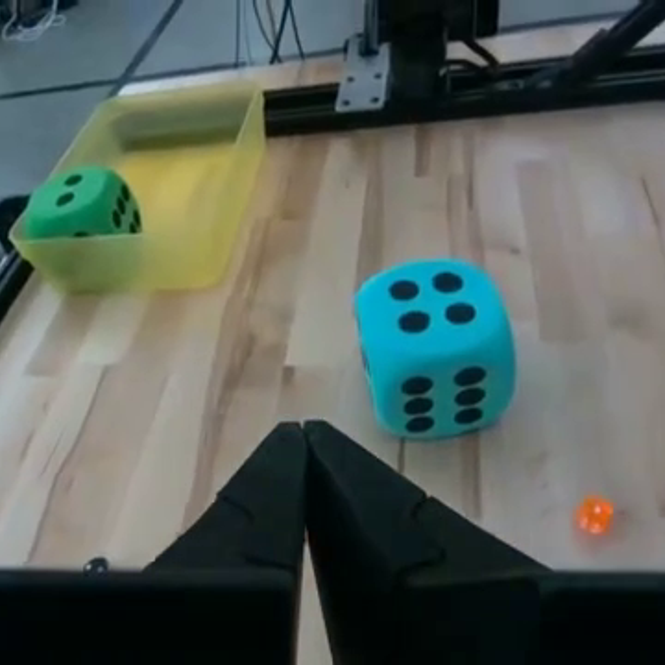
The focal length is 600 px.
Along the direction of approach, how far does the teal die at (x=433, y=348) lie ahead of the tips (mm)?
201 millimeters more.
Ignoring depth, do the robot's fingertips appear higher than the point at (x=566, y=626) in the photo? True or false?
True.
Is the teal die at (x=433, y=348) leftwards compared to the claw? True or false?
False
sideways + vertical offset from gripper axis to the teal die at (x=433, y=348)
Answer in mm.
It's 87 millimeters to the right and 58 millimeters down in the gripper's frame.
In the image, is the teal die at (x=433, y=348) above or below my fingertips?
The teal die at (x=433, y=348) appears above the fingertips in the image.
